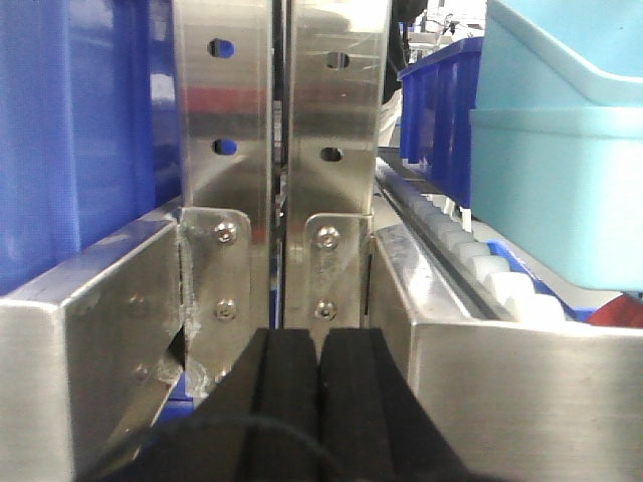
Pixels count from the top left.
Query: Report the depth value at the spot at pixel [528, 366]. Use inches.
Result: 6.1
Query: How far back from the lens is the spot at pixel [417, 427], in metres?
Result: 0.075
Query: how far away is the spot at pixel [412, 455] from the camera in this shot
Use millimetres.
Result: 69
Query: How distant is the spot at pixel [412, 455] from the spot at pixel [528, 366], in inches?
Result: 4.0
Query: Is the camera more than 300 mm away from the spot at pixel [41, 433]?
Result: No
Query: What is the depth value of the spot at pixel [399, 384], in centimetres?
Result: 8.7
